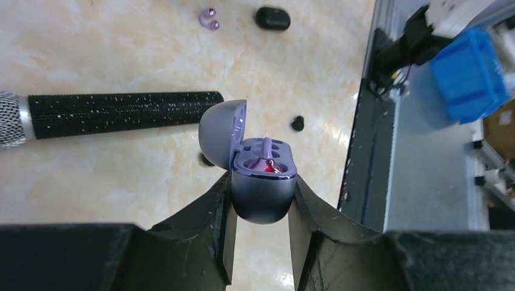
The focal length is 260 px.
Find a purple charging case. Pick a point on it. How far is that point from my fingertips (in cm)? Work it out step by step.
Where the fingertips would meet: at (261, 179), depth: about 14.9 cm
Purple charging case: at (262, 189), depth: about 10.0 cm
Forward = object depth - fingertip depth = 10.0 - 14.9 = -4.9 cm
Right of the fingertips: about 0.0 cm
Down from the fingertips: about -0.3 cm
Distance = sqrt(forward^2 + right^2 + down^2) = sqrt((-4.9)^2 + 0.0^2 + (-0.3)^2) = 4.9 cm
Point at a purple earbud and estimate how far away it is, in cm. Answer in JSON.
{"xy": [208, 13], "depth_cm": 37.6}
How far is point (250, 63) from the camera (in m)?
0.41
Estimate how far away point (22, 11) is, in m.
0.26
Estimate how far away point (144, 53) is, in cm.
31.9
